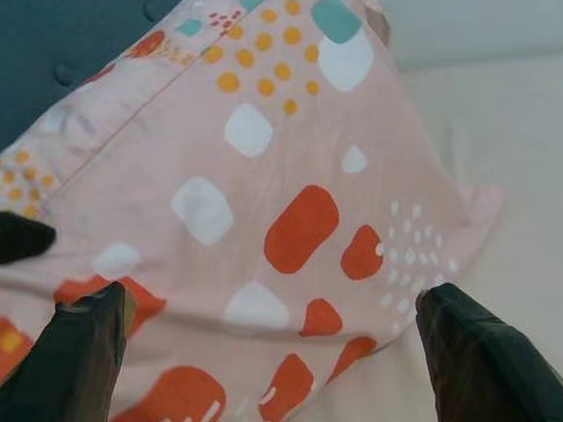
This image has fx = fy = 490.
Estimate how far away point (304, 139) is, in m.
0.363
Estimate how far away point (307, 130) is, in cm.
36.5
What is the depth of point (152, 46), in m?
0.336
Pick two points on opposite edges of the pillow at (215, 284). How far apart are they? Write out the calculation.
Real size ~ 29.5 cm
Edge pixels: (66, 98), (309, 400)
Size in the image = sqrt((309 - 66)**2 + (400 - 98)**2) = 388 px
